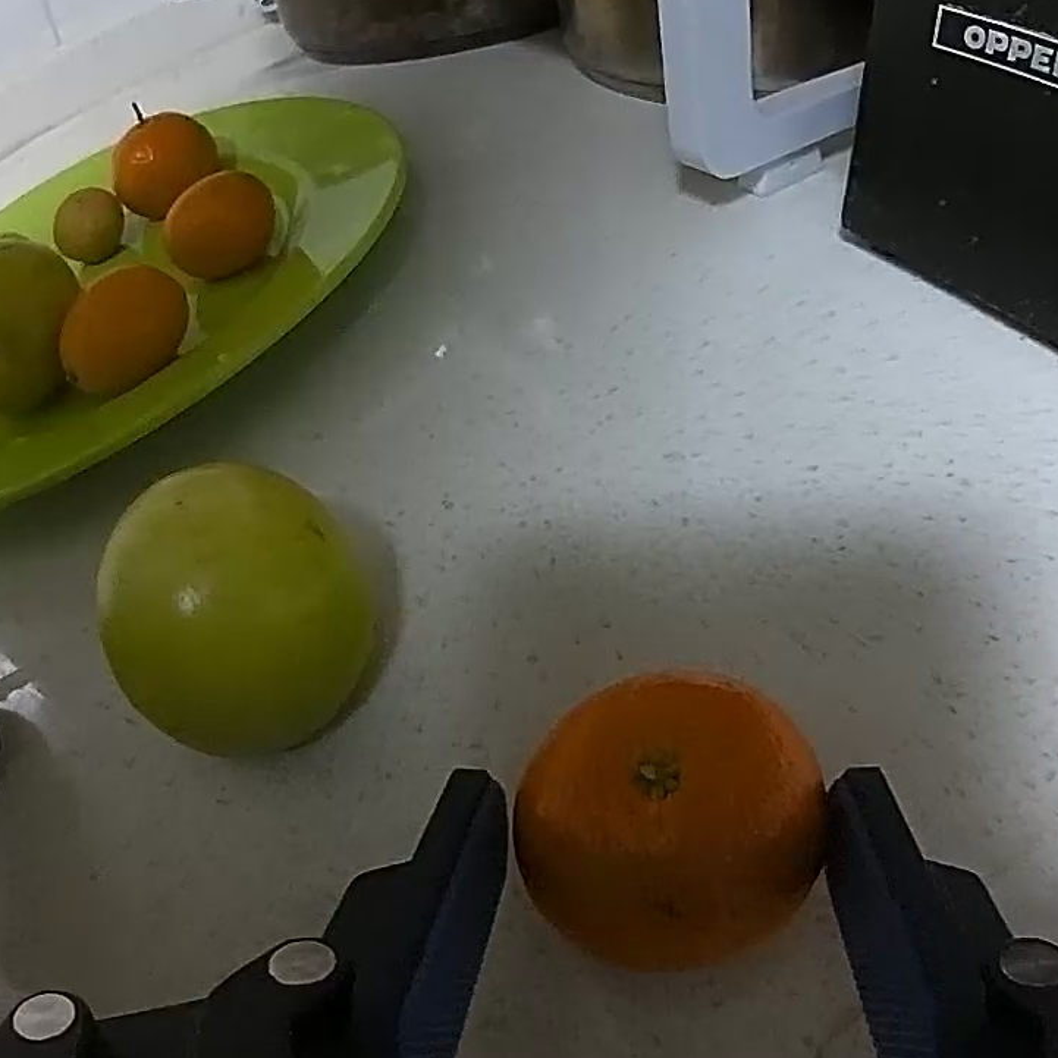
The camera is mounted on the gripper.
- Scanning the image column by column from right to left, which do you reach first, the large green apple at x=231, y=587 or the orange at x=671, y=806?
- the orange
- Does moving the large green apple at x=231, y=587 rightward, as the camera sees it, eat into the gap between it and the orange at x=671, y=806?
- yes
- Moving your eyes downward from the top of the picture, which do you hit first: the orange at x=671, y=806 or the large green apple at x=231, y=587?
- the large green apple
